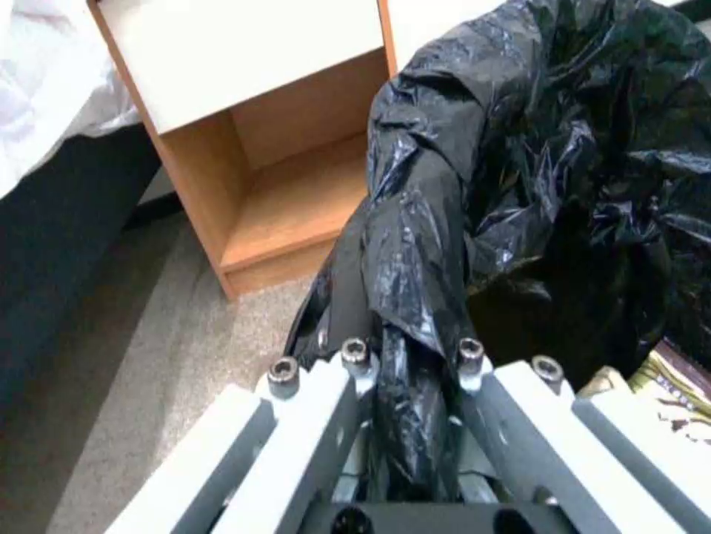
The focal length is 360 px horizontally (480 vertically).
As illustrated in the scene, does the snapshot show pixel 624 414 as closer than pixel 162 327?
Yes

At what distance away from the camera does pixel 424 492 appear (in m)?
0.083

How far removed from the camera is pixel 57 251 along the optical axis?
480 mm

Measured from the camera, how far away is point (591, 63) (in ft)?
0.520

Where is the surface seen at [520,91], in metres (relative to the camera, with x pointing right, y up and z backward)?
(0.064, 0.050, -0.138)

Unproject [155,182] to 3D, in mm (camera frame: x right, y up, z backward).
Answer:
(-562, 179, -1023)

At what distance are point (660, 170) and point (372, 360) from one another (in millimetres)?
174

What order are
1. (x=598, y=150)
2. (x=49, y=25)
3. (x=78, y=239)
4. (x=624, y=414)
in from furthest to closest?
(x=78, y=239)
(x=49, y=25)
(x=598, y=150)
(x=624, y=414)

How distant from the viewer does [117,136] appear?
62.3 cm

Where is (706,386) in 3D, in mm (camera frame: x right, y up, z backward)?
(191, -49, -194)

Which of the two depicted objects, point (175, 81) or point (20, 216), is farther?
point (175, 81)

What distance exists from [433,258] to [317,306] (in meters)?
0.050

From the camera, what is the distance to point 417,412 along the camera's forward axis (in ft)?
0.286

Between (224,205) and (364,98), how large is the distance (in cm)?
36.9

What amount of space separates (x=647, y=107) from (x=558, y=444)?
0.164 m

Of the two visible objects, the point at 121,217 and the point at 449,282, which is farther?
the point at 121,217

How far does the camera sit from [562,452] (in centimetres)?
6.4

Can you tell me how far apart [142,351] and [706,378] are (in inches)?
31.62

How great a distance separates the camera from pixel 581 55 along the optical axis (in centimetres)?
15.7

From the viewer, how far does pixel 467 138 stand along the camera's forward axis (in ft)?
0.414

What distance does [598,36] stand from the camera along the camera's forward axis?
155 millimetres

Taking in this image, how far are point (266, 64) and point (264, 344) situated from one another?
1.116ft

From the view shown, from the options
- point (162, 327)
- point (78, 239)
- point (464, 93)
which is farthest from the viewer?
point (162, 327)
